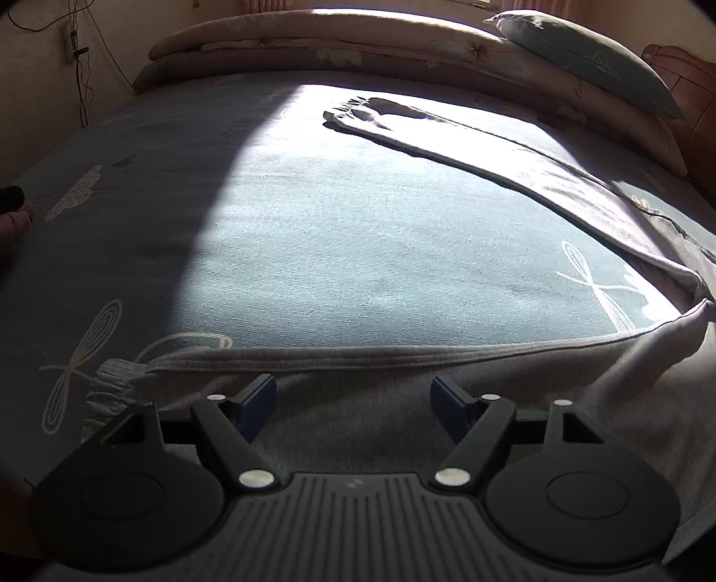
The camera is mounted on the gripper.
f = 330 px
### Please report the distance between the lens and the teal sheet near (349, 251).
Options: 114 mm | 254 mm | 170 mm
254 mm

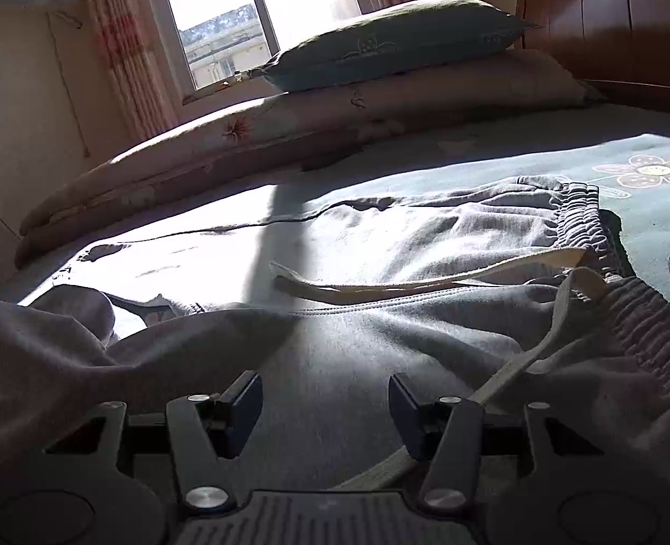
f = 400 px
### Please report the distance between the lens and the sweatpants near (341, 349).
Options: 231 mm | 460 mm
231 mm

